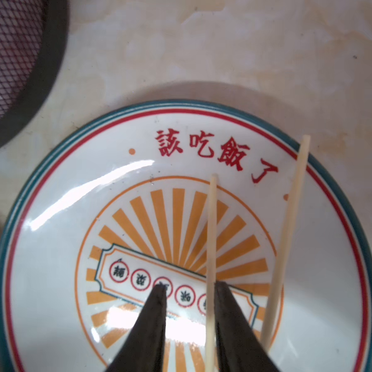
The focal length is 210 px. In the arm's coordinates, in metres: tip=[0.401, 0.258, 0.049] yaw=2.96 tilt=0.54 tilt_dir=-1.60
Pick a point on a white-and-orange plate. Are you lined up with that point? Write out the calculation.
White-and-orange plate: pixel (23, 206)
Where the gripper would land: (193, 276)
Gap right in the picture ≈ -0.095 m
Gap up in the picture ≈ 0.039 m
Picture right, in the arm's axes = (cos(yaw), sin(yaw)) = (cos(2.96), sin(2.96)) = (-0.984, 0.181)
Picture up, in the arm's axes = (-sin(yaw), cos(yaw)) = (-0.181, -0.984)
Move = gap right × picture right + gap up × picture up = -0.095 × (-0.984, 0.181) + 0.039 × (-0.181, -0.984) = (0.086, -0.056) m
New position = tip + move = (0.401, 0.258) + (0.086, -0.056) = (0.487, 0.202) m
Length of the move = √(0.086² + (-0.056)²) = 0.103 m
Lined up (within 0.02 m)? 0.103 ≥ 0.02, so no
